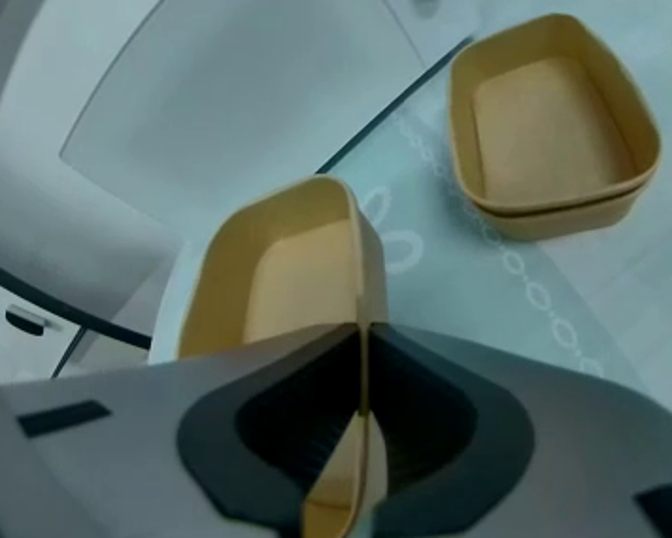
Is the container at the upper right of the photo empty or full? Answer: Empty
Which is the closer of the two, pixel (110, 216) or the open bowl at (272, 278)? Answer: Closer: the open bowl at (272, 278)
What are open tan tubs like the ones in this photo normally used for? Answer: Holding food or small items
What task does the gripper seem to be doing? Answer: It seems to be picking up or moving a tan container by its rim.
